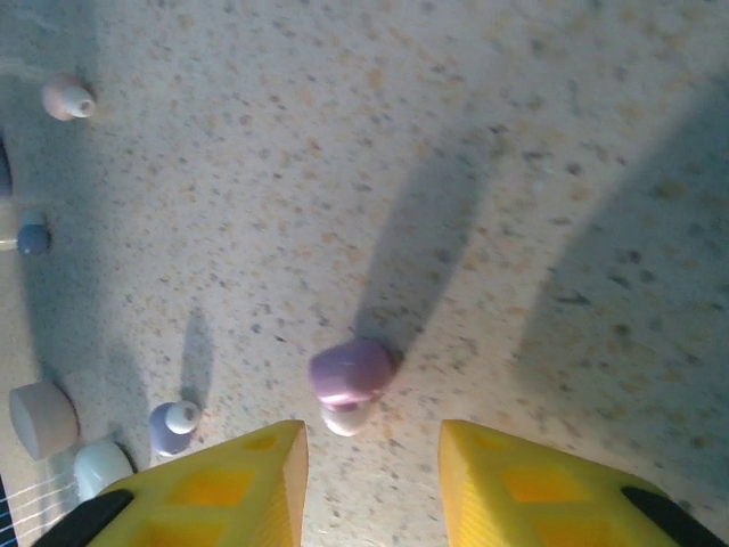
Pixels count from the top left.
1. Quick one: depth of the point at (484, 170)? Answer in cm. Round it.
approximately 9 cm
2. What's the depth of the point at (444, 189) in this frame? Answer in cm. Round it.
approximately 9 cm
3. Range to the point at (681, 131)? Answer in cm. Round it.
approximately 7 cm
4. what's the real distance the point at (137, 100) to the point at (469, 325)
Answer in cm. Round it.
approximately 15 cm
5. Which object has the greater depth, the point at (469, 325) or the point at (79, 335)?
the point at (79, 335)
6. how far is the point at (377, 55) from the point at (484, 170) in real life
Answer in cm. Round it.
approximately 4 cm
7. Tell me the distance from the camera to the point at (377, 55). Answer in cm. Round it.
approximately 10 cm
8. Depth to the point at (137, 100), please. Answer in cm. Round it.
approximately 17 cm
